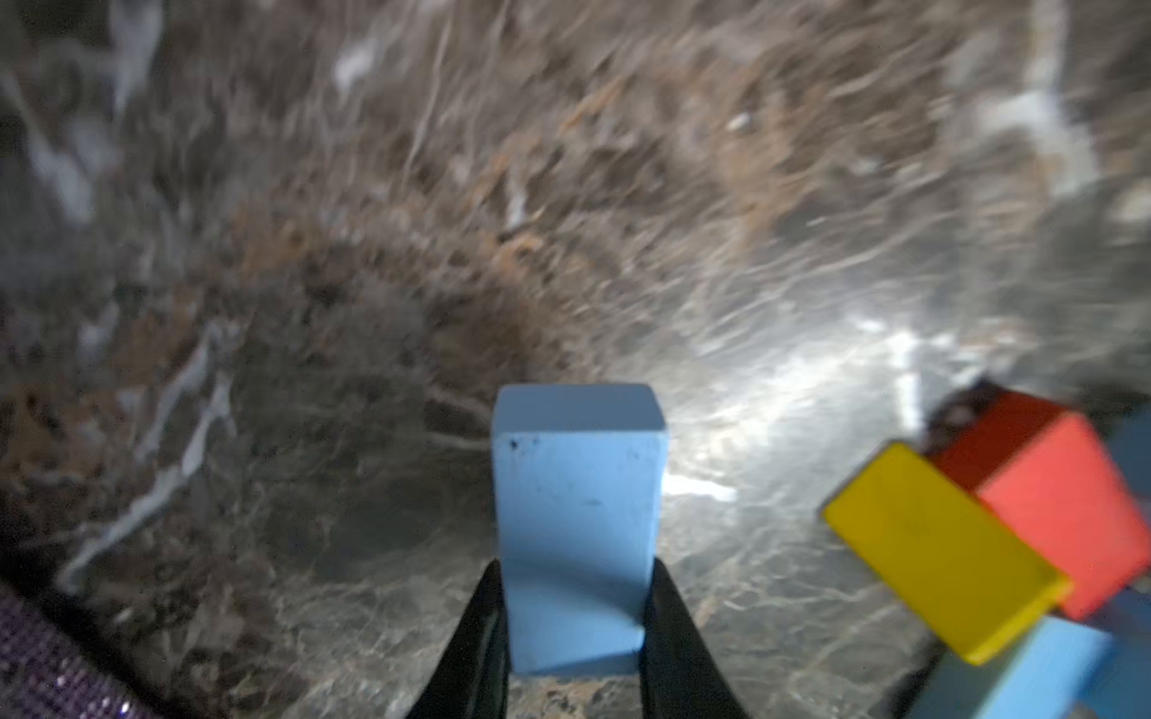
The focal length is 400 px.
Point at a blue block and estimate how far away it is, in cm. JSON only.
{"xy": [577, 438], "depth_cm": 6.3}
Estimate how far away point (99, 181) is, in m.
0.082
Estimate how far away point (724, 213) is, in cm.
9.4
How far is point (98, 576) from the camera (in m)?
0.102
